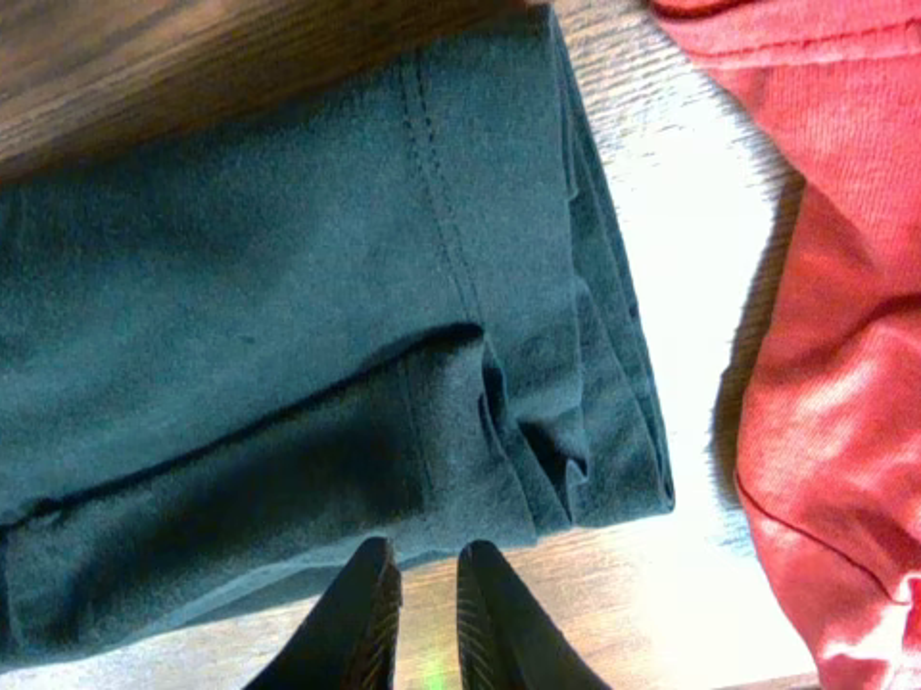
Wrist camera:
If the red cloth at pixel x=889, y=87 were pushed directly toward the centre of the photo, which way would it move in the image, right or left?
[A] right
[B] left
B
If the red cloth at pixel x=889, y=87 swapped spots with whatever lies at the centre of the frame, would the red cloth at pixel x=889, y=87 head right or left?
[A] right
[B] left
B
